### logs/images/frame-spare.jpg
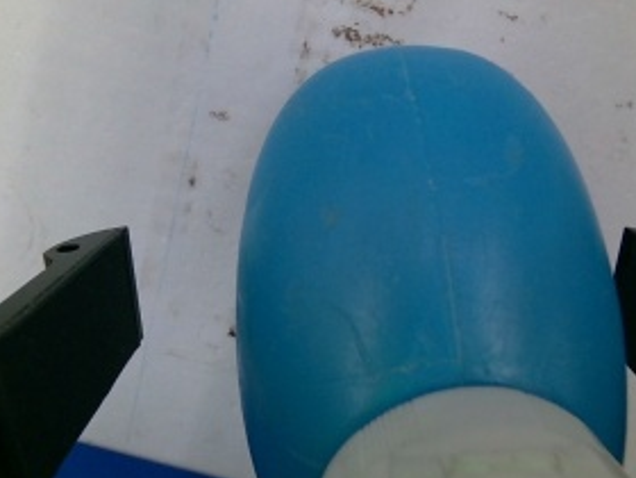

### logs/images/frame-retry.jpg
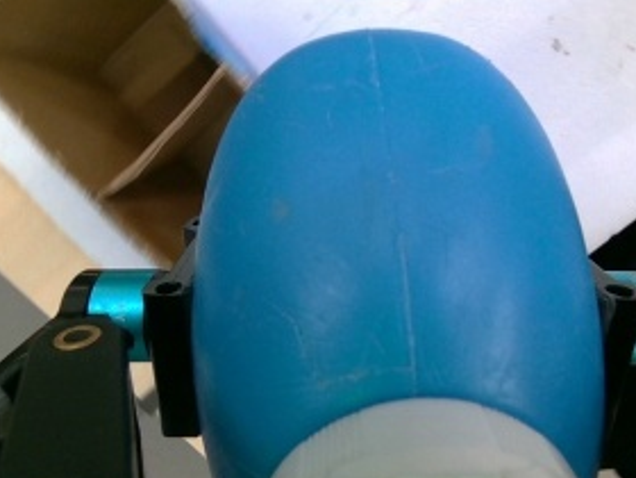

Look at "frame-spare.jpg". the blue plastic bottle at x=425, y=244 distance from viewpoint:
53 mm
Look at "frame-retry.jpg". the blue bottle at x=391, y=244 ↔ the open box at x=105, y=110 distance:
343 mm
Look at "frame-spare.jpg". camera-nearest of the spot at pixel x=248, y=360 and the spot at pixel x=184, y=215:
the spot at pixel x=248, y=360
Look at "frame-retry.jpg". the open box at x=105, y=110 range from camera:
355 mm
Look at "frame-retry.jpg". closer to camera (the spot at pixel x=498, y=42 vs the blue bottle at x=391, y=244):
the blue bottle at x=391, y=244
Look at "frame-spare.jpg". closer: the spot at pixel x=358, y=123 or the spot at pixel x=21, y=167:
the spot at pixel x=358, y=123
